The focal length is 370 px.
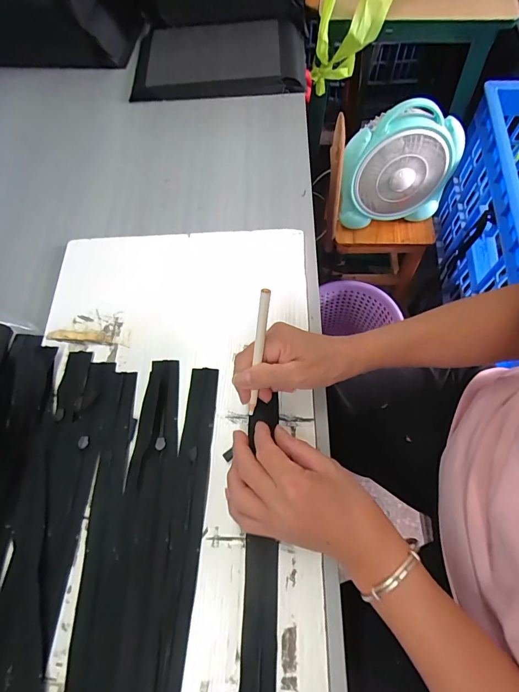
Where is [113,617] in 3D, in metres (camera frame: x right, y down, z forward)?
(-0.127, 0.236, 0.322)

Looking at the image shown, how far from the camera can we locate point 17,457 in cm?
36.8

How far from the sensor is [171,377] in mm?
413

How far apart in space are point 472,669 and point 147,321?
16.61 inches

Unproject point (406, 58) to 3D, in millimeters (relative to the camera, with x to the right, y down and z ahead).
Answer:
(521, -1019, 1311)

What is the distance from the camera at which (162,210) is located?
1.689ft

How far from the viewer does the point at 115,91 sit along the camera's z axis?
2.048ft

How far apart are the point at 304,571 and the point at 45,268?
1.570ft

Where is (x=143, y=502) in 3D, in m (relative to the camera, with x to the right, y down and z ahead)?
(-0.111, 0.150, 0.355)

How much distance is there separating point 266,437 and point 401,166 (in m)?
0.645

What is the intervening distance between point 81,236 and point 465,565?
0.586m

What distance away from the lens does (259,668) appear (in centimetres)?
30.9

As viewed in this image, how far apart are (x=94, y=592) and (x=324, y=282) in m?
0.830

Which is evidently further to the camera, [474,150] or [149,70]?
[474,150]

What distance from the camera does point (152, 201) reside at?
1.700ft

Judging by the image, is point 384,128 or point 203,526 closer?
point 203,526

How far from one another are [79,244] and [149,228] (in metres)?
0.094

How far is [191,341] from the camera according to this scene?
43.0cm

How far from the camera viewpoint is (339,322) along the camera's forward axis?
1033mm

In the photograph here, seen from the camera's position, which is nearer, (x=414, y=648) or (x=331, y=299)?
(x=414, y=648)

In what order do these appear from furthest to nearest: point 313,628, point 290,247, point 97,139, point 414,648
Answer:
point 97,139
point 290,247
point 313,628
point 414,648

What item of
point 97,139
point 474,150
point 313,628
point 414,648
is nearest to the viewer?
point 414,648

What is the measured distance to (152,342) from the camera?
43.0 centimetres
